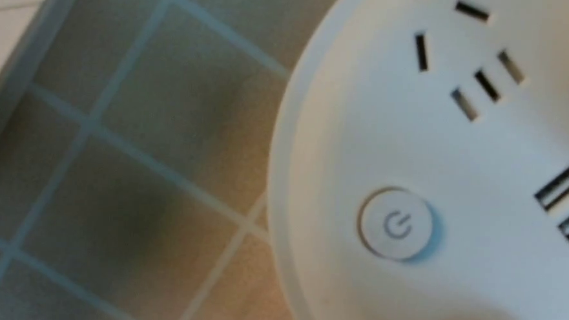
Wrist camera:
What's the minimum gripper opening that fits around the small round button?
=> 1.5 cm.
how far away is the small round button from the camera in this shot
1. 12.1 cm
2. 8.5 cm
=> 1.
